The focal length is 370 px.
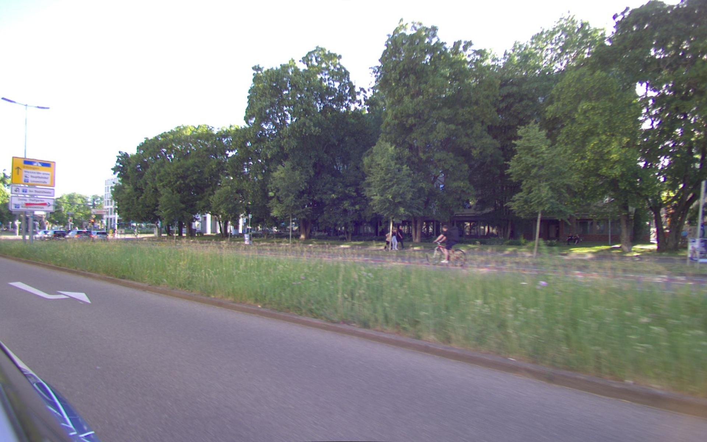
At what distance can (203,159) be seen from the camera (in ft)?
146

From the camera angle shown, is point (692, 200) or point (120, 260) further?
point (692, 200)

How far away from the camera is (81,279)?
1061 centimetres

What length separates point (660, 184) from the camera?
61.7 feet

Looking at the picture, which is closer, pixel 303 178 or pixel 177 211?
pixel 303 178

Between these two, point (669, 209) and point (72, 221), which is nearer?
point (669, 209)

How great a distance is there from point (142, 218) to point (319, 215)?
2527 centimetres

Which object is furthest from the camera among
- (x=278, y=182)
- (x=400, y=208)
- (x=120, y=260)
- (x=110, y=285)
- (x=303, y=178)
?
(x=303, y=178)

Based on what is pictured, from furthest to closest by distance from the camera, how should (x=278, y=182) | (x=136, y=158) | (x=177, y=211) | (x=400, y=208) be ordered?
(x=136, y=158) → (x=177, y=211) → (x=278, y=182) → (x=400, y=208)

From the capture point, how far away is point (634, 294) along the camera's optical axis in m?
4.89

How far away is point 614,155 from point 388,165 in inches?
477

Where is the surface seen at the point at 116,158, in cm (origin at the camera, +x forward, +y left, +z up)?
(5384, 3397, 866)

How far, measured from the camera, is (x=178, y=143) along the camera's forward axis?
49203 millimetres

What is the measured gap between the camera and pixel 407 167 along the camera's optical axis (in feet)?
91.7

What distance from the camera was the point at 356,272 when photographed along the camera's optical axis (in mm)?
7495

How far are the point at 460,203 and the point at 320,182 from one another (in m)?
13.7

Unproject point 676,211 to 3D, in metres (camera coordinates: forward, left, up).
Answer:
(25.20, -22.53, 0.52)

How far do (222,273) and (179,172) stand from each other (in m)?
37.1

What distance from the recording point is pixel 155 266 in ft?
33.0

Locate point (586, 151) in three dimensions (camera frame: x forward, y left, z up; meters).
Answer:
(20.91, -13.55, 3.78)

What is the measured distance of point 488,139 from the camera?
1122 inches

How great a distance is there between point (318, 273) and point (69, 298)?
5.34 meters

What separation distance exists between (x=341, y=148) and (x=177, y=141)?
2230 cm
